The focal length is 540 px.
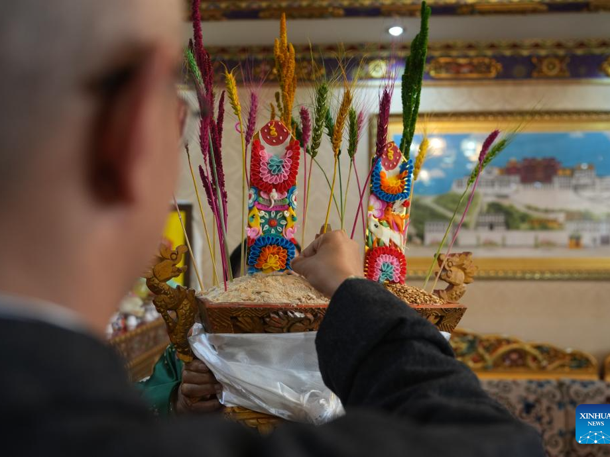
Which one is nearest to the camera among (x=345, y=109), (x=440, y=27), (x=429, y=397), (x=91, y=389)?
(x=91, y=389)

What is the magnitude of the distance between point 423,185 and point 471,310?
84cm

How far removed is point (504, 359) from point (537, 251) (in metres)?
0.70

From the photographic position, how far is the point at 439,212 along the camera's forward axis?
134 inches

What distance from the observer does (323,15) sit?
2.95 meters

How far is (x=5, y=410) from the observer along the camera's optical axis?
0.24 m

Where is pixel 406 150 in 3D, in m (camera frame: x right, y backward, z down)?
(0.17, -0.92, -0.13)

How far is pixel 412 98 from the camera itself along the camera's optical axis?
2.81 ft

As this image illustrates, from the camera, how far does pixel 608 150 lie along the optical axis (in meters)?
3.40

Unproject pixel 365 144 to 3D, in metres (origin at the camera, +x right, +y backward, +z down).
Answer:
(0.38, -3.40, -0.53)

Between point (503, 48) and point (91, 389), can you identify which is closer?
point (91, 389)

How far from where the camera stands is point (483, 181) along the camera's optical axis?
3.44 m

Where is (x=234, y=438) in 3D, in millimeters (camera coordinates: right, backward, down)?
(-39, -300, 117)

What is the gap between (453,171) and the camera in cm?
343

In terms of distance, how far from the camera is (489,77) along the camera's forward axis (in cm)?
342

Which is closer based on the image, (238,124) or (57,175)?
(57,175)

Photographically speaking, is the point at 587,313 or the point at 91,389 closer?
the point at 91,389

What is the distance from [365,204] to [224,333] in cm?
242

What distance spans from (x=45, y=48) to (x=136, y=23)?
0.05 meters

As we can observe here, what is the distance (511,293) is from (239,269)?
100.0 inches

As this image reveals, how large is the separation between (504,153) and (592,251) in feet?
2.67

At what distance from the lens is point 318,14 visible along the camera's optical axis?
294 centimetres

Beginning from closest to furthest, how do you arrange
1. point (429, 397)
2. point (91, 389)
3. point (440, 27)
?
point (91, 389), point (429, 397), point (440, 27)
